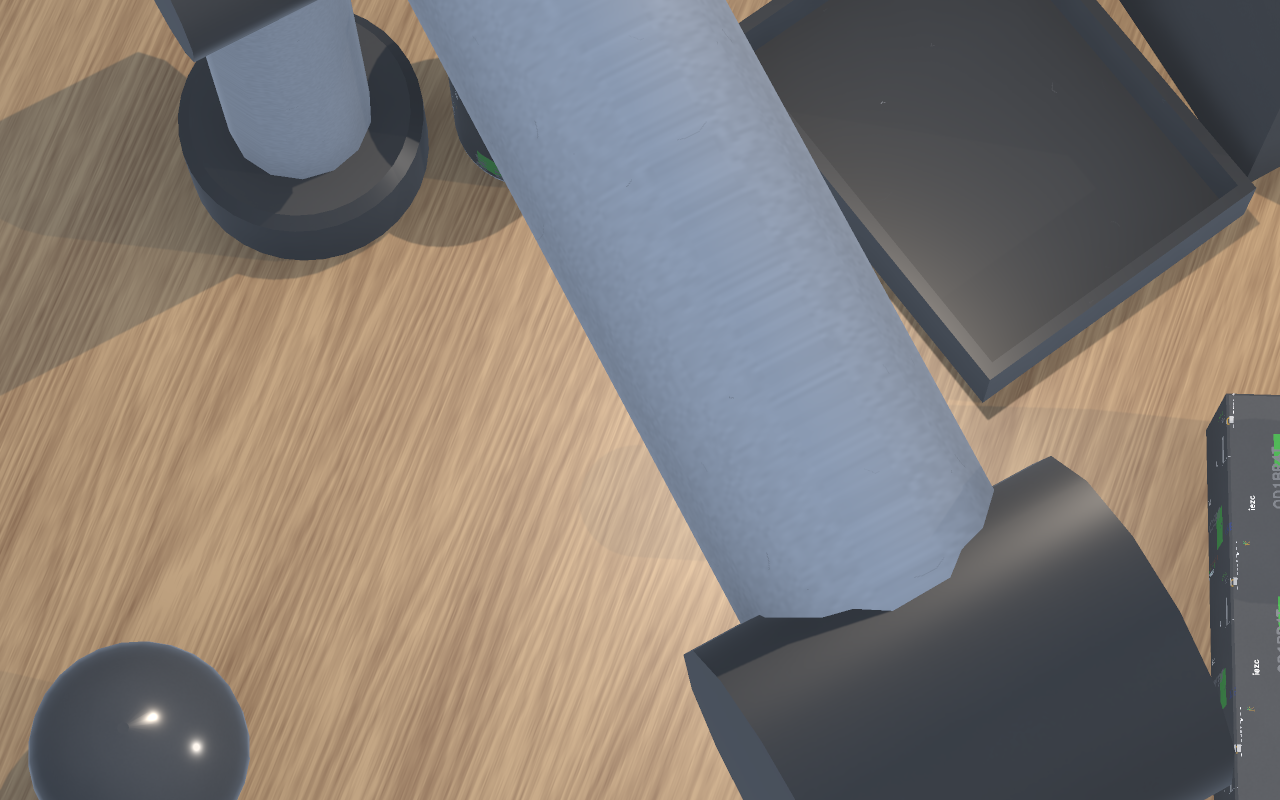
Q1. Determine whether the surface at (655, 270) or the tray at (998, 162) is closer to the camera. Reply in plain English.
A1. The surface at (655, 270) is closest.

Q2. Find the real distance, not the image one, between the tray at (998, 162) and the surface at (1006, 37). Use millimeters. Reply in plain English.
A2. I'd say 45 mm.

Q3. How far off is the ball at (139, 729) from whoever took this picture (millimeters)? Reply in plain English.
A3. 984 mm, roughly.

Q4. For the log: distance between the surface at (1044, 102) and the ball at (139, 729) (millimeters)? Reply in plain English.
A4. I'd say 367 mm.

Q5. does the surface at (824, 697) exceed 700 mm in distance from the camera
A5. nope

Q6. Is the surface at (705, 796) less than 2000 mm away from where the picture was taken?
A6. yep

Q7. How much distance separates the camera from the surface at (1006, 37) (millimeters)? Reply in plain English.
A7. Close to 1120 mm.

